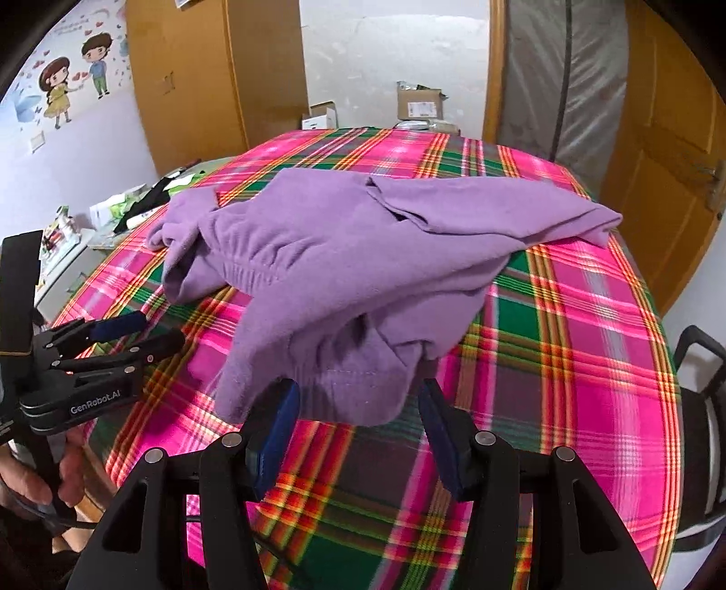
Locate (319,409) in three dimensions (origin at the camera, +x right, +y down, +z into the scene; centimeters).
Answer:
(-2.1, 4.9, 13.3)

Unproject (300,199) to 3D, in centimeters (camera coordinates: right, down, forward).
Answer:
(-5.8, -10.7, 24.6)

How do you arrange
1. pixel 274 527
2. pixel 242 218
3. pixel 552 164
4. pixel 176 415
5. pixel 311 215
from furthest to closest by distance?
1. pixel 552 164
2. pixel 311 215
3. pixel 242 218
4. pixel 176 415
5. pixel 274 527

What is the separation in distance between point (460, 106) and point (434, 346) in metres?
1.383

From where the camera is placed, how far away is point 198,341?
0.191 m

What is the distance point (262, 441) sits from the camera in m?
0.073

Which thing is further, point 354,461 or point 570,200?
point 570,200

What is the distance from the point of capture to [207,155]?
1045 mm

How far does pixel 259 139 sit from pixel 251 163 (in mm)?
769

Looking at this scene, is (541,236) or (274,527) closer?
(274,527)

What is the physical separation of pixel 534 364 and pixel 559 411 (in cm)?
4.0

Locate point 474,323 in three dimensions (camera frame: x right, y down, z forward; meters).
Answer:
(0.083, 0.009, 0.194)

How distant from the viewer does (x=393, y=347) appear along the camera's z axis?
0.143 meters

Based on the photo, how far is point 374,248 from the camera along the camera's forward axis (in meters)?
0.139

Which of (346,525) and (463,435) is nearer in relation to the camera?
(463,435)

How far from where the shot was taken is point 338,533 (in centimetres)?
11.0

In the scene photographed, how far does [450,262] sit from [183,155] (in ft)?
5.103

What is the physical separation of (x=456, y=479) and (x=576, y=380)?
0.160 m

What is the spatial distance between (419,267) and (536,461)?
0.105m

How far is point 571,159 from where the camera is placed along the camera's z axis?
1111mm

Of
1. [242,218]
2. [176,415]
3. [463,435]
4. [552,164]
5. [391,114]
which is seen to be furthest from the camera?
[391,114]

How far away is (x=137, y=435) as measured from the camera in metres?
0.137

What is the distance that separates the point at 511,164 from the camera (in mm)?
418
